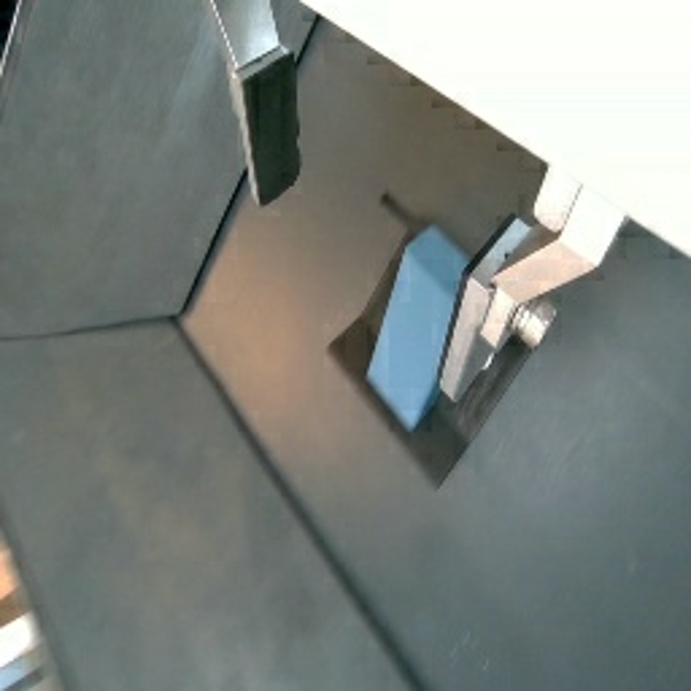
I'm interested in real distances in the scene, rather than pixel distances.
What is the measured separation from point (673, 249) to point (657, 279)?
16mm

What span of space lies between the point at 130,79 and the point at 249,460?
0.939ft

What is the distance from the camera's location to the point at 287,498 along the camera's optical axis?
0.41 meters

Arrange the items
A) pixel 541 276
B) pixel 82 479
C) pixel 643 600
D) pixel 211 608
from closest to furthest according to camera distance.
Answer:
pixel 541 276, pixel 643 600, pixel 211 608, pixel 82 479

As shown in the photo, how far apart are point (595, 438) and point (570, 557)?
0.218 feet

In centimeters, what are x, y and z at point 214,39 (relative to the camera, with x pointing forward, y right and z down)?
(37.7, -11.1, -20.7)

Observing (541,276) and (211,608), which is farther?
(211,608)

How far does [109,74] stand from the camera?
37.6cm

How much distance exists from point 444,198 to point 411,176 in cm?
3.1

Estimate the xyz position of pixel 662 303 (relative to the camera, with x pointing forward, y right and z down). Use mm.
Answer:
(273, 213, -20)

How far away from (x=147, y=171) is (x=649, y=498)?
46.2 cm

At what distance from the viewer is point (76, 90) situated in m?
0.38

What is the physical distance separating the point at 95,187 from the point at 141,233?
2.01 inches

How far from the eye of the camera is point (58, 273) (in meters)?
0.43

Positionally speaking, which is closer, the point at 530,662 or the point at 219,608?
the point at 530,662

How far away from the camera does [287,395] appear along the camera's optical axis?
40.8 centimetres

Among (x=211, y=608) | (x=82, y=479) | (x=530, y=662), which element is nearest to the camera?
(x=530, y=662)

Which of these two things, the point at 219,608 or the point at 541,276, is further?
the point at 219,608

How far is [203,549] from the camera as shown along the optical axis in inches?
14.73

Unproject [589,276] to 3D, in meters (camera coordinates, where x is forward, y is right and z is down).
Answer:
(0.292, 0.176, -0.036)

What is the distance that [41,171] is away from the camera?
15.64 inches

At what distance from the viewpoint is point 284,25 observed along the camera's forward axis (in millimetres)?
380

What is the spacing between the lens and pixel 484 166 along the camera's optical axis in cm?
32.4
